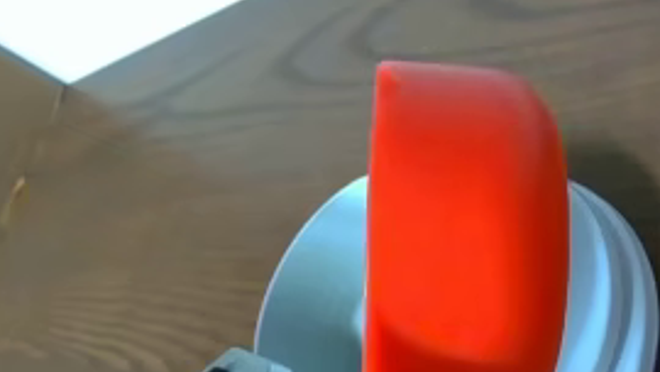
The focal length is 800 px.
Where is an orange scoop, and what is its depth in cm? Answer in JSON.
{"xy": [468, 177], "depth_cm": 9.4}
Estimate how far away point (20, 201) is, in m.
0.96
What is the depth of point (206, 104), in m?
0.69
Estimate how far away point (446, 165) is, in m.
0.09
